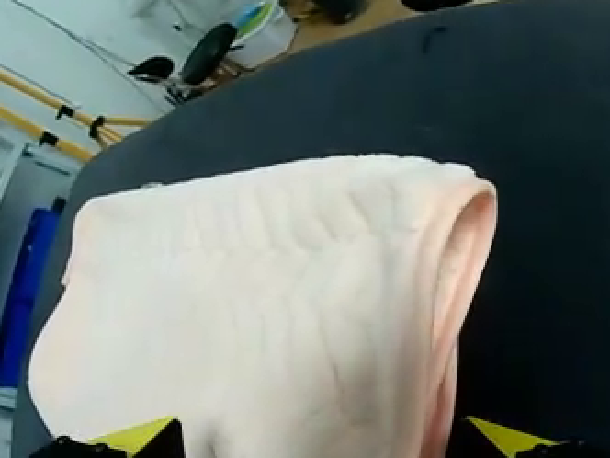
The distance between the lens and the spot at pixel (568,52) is 0.122 metres.
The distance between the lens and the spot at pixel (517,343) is 0.099 metres.
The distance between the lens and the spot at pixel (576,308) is 0.091 metres.
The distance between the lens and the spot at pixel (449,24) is 0.173 metres.
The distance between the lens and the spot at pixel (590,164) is 0.102 metres.
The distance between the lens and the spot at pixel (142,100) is 2.194 metres.
